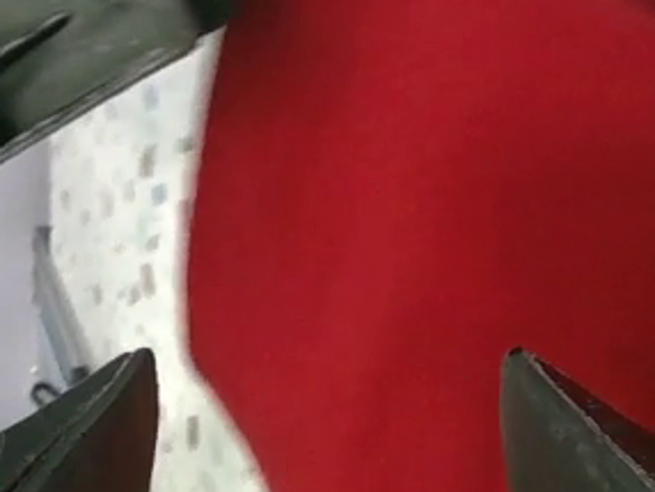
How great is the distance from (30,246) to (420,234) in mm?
682

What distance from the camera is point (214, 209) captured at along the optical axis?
0.294 meters

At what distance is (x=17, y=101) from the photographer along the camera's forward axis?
0.249 metres

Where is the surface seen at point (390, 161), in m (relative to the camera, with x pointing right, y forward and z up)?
(0.015, 0.211, 0.020)

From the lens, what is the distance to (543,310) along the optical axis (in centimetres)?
17.1

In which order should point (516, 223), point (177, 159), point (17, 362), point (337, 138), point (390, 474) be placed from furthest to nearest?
point (17, 362), point (177, 159), point (337, 138), point (390, 474), point (516, 223)

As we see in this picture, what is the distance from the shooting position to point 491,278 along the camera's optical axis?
18.2 centimetres

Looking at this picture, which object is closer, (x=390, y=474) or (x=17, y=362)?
(x=390, y=474)

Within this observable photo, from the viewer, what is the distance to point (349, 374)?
22.1cm

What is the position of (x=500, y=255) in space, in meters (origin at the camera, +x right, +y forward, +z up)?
(0.035, 0.180, -0.002)

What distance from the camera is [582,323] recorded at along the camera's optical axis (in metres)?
0.163

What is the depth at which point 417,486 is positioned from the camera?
199mm

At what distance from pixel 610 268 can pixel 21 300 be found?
762 millimetres

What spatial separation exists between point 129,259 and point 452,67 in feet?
1.250

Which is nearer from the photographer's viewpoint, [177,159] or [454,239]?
[454,239]

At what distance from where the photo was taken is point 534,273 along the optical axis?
6.78 inches

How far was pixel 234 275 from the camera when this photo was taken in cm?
28.6

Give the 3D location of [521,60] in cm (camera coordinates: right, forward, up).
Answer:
(3.7, 17.3, 3.5)

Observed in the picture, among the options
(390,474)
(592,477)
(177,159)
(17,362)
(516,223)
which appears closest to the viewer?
(592,477)

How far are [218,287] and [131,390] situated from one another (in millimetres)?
168

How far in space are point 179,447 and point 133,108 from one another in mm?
188

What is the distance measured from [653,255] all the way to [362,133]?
0.303 ft

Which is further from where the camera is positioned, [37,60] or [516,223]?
[37,60]
